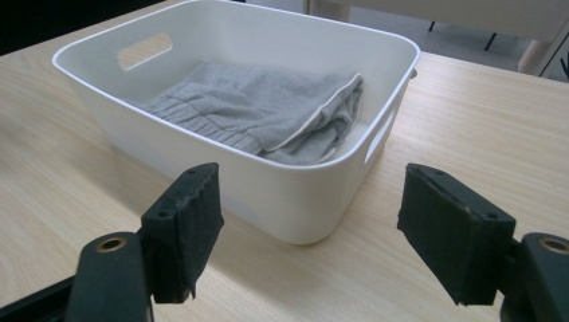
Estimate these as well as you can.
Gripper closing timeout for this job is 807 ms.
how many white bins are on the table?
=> There is one white bin on the table.
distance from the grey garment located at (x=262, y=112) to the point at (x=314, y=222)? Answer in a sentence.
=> The distance is about 14.0 centimeters.
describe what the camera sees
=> A white plastic bin holding a grey piece of clothing sits on a light wood table, with two black gripper fingers in the foreground.
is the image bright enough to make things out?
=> Yes, the lighting is soft and even enough to see the scene clearly, though it's slightly dull.
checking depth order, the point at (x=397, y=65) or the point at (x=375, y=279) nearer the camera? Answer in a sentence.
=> The point at (x=375, y=279) is the nearer one.
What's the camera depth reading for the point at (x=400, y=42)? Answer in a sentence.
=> It's 26.3 centimeters away.
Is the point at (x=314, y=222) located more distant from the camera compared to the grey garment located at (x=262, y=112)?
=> no
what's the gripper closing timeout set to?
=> 807 ms
